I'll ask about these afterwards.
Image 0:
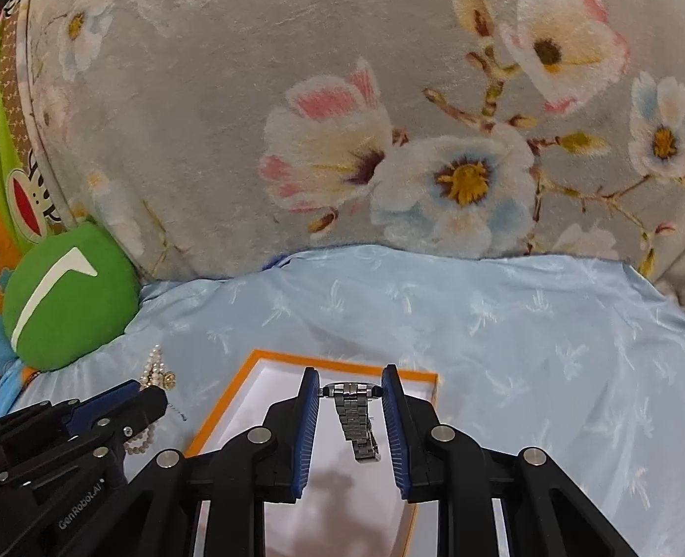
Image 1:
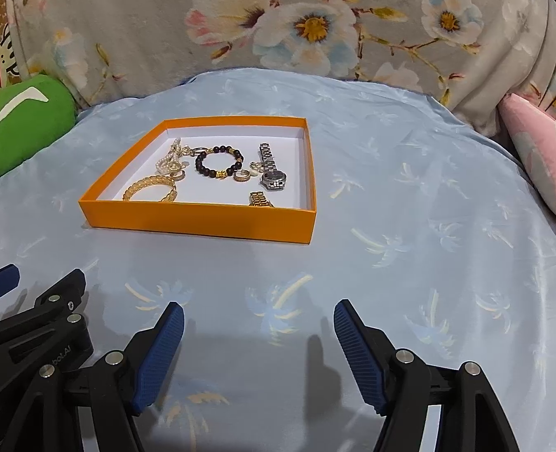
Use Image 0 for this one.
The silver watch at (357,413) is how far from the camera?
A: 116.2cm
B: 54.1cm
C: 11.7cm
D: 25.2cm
C
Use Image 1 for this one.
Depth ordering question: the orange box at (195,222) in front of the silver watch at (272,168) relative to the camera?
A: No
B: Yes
B
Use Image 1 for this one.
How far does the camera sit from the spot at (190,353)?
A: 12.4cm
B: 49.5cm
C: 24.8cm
A
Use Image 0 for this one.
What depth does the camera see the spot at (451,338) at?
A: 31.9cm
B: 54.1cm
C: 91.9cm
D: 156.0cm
A
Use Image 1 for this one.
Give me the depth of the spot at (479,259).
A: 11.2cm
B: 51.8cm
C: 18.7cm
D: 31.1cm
C
